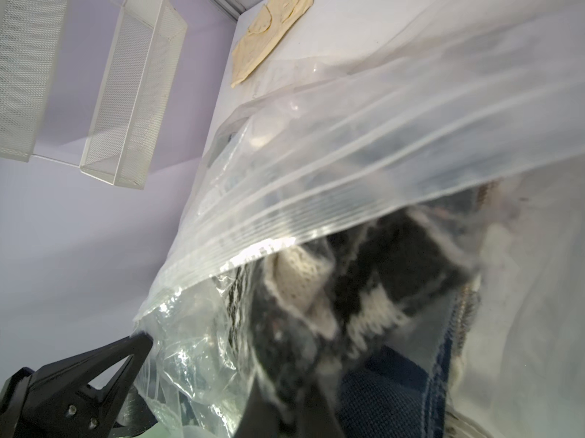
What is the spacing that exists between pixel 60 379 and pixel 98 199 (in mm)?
470

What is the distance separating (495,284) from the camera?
210 millimetres

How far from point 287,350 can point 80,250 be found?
66.6cm

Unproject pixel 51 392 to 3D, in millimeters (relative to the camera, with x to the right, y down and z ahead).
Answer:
(-179, 120, 177)

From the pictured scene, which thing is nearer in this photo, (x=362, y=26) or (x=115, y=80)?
(x=362, y=26)

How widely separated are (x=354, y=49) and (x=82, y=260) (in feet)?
2.25

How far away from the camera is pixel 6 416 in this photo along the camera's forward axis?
162 mm

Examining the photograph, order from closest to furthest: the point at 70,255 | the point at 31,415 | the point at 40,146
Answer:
the point at 31,415, the point at 40,146, the point at 70,255

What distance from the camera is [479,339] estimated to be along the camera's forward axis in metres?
0.21

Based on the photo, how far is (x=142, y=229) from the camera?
2.043 ft

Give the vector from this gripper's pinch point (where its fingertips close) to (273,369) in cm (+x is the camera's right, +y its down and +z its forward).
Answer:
(-0.3, -0.5, -1.9)

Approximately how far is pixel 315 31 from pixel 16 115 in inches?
19.91

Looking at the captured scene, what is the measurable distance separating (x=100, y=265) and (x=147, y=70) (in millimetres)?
431

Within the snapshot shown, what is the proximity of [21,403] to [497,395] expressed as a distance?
0.35 metres

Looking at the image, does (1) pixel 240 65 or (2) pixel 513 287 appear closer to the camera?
(2) pixel 513 287

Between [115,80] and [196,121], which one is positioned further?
[196,121]

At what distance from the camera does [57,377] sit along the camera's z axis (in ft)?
0.61

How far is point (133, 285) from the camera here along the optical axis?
645mm

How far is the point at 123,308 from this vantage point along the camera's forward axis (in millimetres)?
641

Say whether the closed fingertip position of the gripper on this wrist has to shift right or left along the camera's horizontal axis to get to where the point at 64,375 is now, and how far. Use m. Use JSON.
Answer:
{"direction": "left", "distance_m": 0.176}

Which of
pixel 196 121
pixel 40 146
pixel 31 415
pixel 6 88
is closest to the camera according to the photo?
pixel 31 415

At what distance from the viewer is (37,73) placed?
1.241 feet

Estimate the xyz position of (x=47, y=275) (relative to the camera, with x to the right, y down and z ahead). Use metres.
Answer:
(-0.532, 0.113, 0.514)

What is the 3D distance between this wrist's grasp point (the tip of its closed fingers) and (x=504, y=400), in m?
0.21

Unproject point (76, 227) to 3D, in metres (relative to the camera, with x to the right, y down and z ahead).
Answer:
(-0.480, 0.017, 0.528)

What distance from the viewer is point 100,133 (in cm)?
50.2

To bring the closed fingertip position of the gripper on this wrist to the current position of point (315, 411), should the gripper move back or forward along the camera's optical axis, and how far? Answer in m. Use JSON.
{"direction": "back", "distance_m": 0.033}
